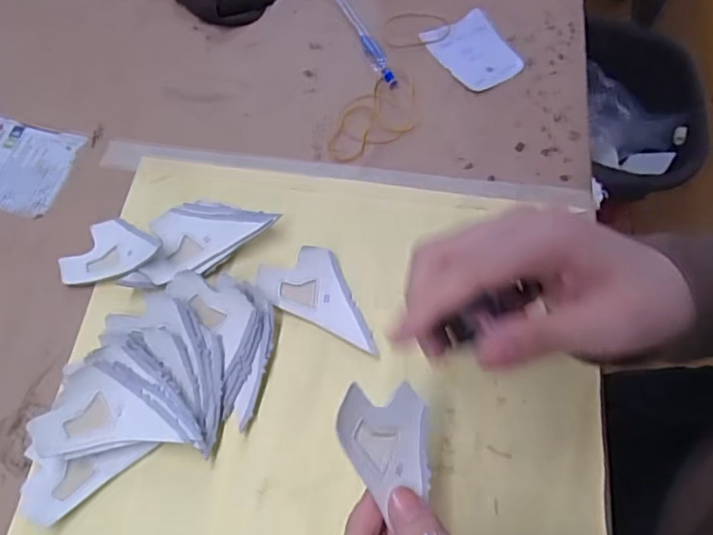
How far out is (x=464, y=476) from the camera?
344mm

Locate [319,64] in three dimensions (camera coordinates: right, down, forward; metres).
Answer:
(-0.030, -0.160, 0.464)

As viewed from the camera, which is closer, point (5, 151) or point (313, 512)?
point (313, 512)

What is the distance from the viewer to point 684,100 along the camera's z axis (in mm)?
1005

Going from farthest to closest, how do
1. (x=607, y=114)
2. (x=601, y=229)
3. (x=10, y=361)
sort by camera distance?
(x=607, y=114), (x=10, y=361), (x=601, y=229)

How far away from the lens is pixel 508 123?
17.53 inches

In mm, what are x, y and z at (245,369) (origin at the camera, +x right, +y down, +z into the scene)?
(-66, 59, 349)

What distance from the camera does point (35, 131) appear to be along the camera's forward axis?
0.423m

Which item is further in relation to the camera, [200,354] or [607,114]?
[607,114]

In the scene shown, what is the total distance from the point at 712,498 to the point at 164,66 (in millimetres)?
484

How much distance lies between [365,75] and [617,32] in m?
0.822

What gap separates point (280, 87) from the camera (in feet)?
1.487

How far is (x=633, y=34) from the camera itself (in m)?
1.079

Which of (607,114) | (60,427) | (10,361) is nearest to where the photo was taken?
(60,427)

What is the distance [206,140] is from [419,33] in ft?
0.625

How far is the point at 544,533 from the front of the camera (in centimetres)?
33.1

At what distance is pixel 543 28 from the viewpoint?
1.574ft

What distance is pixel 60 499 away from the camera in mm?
317

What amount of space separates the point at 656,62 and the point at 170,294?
1011mm

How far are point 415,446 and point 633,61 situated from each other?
3.314 feet

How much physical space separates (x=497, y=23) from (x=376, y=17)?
97mm

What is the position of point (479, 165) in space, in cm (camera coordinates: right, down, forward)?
(8.5, -7.2, 42.7)

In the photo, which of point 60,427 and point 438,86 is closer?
point 60,427
